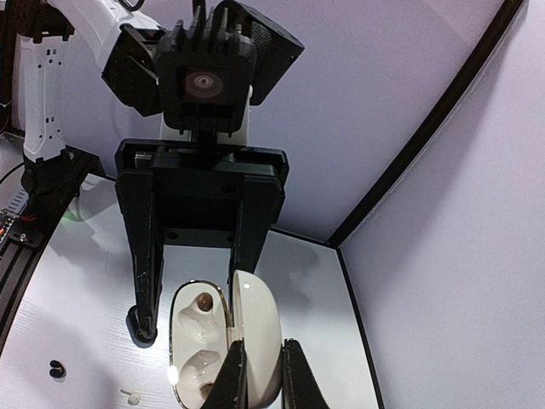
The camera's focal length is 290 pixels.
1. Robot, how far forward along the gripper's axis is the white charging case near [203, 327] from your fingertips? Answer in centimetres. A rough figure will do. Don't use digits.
One centimetre.
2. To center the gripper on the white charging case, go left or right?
Left.
